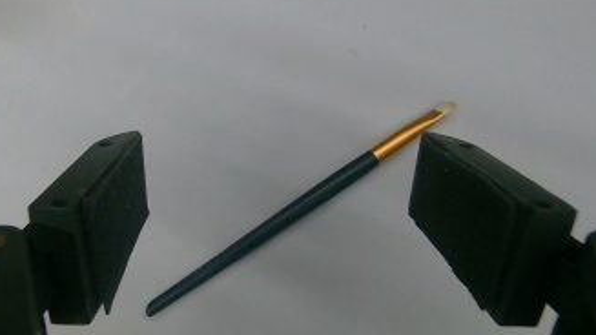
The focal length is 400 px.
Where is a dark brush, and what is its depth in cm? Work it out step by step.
Position in the image: (299, 206)
Endpoints: (146, 311), (453, 103)
Size in the image = √((453 - 146)² + (311 - 103)²) = 371 px
True size ≈ 15.5 cm
Depth = focal length × true size / size in the image = 400 × 15.5 / 371 = 16.7 cm
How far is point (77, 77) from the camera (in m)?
0.185
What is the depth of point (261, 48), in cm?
18.6
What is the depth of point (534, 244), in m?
0.067
